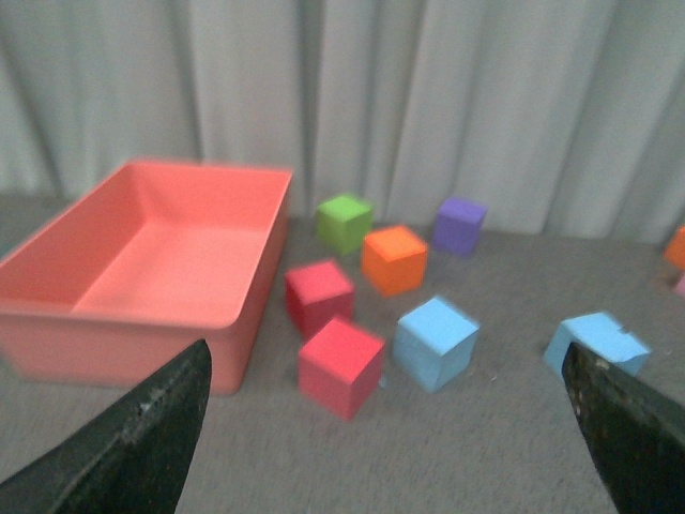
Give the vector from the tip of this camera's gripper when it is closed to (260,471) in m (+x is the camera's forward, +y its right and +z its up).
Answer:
(0.253, -0.078, -0.156)

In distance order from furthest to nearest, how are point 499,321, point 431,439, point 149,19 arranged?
point 149,19 > point 499,321 > point 431,439

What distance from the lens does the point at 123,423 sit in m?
0.069

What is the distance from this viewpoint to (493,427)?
40.4 centimetres

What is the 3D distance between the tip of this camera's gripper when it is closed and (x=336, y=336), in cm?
31.1

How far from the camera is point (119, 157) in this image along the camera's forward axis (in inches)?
27.93

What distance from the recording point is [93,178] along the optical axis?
0.733m

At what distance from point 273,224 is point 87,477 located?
456 millimetres

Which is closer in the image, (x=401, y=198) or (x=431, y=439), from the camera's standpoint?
(x=431, y=439)

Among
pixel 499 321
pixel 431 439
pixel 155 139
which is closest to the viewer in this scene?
pixel 431 439

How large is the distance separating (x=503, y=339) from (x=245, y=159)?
467mm

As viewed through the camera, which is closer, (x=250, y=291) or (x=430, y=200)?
(x=250, y=291)

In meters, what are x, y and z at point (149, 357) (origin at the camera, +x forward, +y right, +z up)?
(0.380, -0.172, -0.084)

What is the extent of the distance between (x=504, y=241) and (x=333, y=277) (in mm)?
350

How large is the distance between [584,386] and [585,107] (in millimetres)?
673

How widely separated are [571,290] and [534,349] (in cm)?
15.3

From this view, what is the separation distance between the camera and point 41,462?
61 mm

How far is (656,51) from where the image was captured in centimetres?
55.9

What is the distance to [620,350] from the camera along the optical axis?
41.6cm

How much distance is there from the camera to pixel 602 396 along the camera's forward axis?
82 millimetres

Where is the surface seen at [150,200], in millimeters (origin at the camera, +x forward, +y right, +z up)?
(652, -294, 96)

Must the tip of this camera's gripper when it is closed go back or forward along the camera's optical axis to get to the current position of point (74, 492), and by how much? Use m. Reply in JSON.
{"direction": "back", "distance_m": 0.045}

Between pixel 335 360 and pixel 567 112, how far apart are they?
503 mm

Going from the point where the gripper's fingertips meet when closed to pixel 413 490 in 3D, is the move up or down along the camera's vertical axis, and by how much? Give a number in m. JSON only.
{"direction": "down", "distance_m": 0.169}

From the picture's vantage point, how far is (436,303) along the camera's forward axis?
1.497ft

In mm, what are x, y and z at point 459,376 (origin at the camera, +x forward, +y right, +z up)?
(454, 125, -121)

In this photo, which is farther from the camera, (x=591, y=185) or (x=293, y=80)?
(x=591, y=185)
